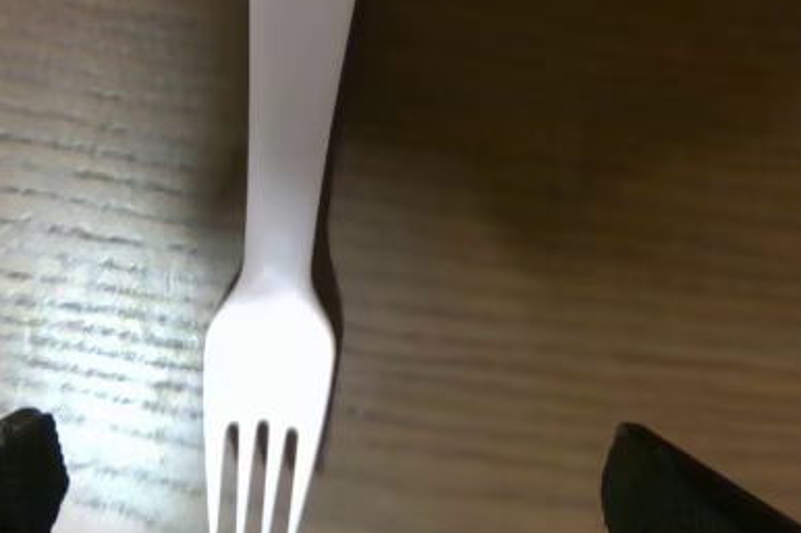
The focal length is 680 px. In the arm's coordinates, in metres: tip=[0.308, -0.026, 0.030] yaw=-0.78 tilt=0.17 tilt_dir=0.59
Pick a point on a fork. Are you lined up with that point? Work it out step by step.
Fork: at (268, 376)
Where the gripper would land: (317, 352)
Error right in the image ≈ -0.009 m
Error up in the image ≈ -0.005 m
Image right, in the arm's axes = (cos(yaw), sin(yaw)) = (cos(-0.78), sin(-0.78)) = (0.711, -0.703)
Image up, in the arm's axes = (-sin(yaw), cos(yaw)) = (0.703, 0.711)
Move = error right * image right + error up * image up = -0.009 * (0.711, -0.703) + (-0.005) * (0.703, 0.711) = (-0.010, 0.003) m
Goal = tip + move = (0.308, -0.026) + (-0.010, 0.003) = (0.298, -0.023) m
Distance to move = sqrt((-0.010)^2 + 0.003^2) = 0.010 m
Lined up (within 0.02 m)? 0.010 < 0.02, so yes
